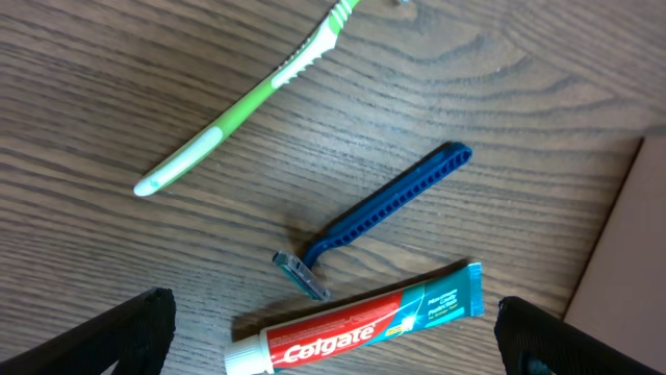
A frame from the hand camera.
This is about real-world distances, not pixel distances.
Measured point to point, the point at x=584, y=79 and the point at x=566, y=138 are 3.4 cm apart.
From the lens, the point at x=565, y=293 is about 21.6 cm away.
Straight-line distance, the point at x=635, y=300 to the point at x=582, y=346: 15.9 cm.
